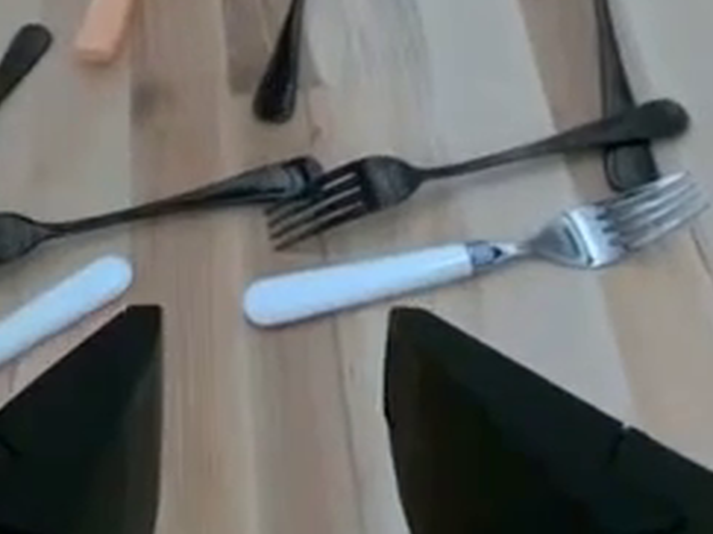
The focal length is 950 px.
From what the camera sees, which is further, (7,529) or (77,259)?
(77,259)

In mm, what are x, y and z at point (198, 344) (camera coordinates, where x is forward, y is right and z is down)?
(356, -60, 29)

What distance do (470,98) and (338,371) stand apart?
5.31 inches

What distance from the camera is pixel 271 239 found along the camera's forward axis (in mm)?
377

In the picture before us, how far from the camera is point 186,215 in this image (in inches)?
14.99

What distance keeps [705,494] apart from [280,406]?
0.283 meters

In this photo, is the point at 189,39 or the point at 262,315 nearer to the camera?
the point at 262,315

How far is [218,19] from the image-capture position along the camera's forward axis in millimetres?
429

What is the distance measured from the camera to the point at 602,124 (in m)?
0.404

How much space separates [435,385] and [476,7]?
0.371m

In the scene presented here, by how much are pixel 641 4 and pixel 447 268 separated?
0.164m

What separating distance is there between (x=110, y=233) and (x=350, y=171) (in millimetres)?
100

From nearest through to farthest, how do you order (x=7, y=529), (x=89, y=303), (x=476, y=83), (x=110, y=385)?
(x=7, y=529)
(x=110, y=385)
(x=89, y=303)
(x=476, y=83)

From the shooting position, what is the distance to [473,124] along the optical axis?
40.6 cm

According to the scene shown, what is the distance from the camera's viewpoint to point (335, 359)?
1.170 ft

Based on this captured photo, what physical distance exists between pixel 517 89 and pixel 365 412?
157 millimetres

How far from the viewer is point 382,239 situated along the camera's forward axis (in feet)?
1.246

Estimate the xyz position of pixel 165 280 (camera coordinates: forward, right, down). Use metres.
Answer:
(0.368, -0.075, 0.005)

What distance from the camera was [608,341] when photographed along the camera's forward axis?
365 millimetres

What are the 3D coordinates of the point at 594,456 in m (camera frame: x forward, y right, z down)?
(0.076, 0.017, 0.014)

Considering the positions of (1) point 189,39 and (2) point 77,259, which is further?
(1) point 189,39

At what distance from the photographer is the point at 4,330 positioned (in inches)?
13.80

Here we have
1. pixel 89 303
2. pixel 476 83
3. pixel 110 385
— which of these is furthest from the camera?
pixel 476 83
